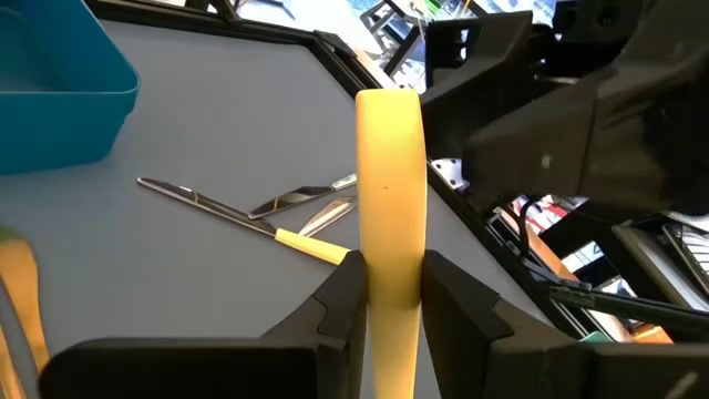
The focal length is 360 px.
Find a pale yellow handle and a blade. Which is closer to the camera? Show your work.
Pale yellow handle: pixel (390, 126), depth ≈ 9.6 cm
Blade: pixel (191, 197), depth ≈ 27.8 cm
Depths: 9.6 < 27.8
Closer to the camera: pale yellow handle
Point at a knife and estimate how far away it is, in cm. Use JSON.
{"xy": [326, 251], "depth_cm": 30.6}
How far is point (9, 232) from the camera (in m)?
0.20
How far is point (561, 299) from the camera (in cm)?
44.7
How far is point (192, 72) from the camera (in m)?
0.38
